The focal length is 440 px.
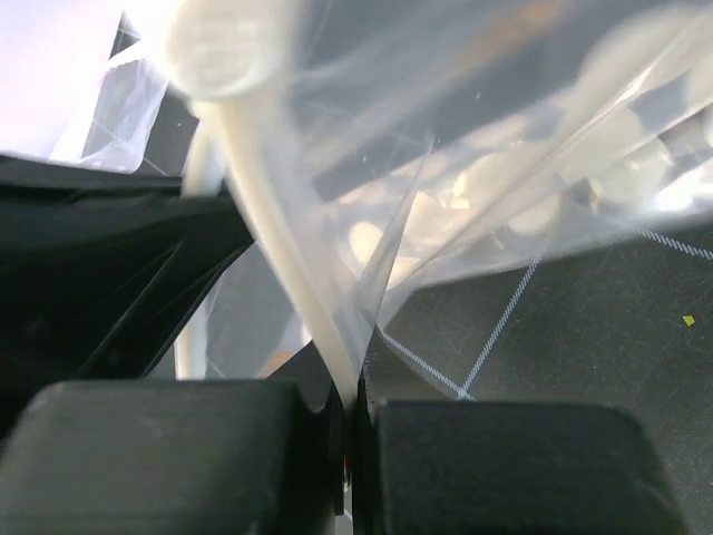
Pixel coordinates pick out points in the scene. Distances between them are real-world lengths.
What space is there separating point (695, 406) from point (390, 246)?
5.81 inches

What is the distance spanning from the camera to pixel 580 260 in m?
0.198

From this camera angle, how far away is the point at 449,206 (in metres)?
0.229

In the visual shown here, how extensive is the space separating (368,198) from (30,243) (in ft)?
0.573

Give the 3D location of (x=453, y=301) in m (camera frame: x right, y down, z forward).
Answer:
(0.051, 0.018, 0.232)

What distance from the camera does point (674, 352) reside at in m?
0.175

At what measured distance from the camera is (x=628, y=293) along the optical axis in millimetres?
186

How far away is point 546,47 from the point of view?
0.208 m

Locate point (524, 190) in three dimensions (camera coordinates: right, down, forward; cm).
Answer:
(8.1, -3.7, 21.2)

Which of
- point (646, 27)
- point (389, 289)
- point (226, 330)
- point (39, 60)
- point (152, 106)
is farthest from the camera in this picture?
point (39, 60)

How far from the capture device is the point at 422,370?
240 mm

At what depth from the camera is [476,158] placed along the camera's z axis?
0.225 m

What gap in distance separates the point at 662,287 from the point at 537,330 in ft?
0.177

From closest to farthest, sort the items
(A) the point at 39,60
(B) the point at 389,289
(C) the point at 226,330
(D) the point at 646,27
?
1. (D) the point at 646,27
2. (B) the point at 389,289
3. (C) the point at 226,330
4. (A) the point at 39,60

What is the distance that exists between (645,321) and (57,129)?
638 mm

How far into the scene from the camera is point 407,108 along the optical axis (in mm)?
248

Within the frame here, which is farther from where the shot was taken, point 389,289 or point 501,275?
point 389,289

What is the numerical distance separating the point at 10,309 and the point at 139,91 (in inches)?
16.57

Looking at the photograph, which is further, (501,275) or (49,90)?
(49,90)

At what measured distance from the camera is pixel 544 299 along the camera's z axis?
20.6cm

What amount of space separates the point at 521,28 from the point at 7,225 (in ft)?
0.745

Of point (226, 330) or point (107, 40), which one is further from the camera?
point (107, 40)

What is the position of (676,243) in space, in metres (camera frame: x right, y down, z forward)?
(0.131, -0.010, 0.177)
